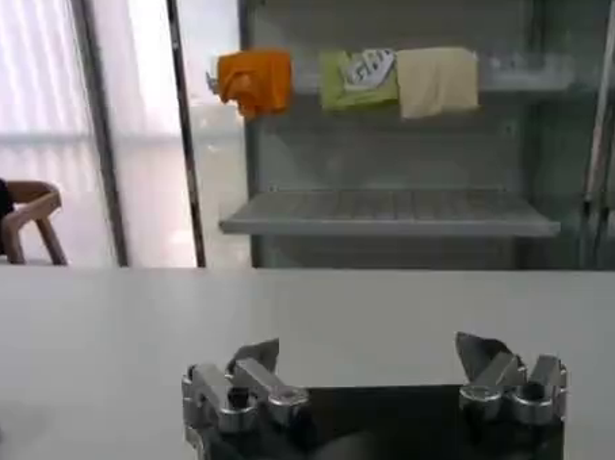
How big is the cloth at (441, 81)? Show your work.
True span: about 18.3 cm
Endpoints: (400, 85), (477, 78)
Span in the image = sqrt((477 - 400)^2 + (85 - 78)^2) = 77 px
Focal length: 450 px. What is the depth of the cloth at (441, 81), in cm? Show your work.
Depth = focal length * true span / span in the image = 450 * 18.3 / 77 = 106.9 cm
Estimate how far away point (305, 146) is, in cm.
150.2
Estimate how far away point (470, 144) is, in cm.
145.6
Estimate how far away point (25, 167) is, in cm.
189.4
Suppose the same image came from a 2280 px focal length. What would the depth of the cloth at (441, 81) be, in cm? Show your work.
Depth = focal length * true span / span in the image = 2280 * 18.3 / 77 = 541.9 cm
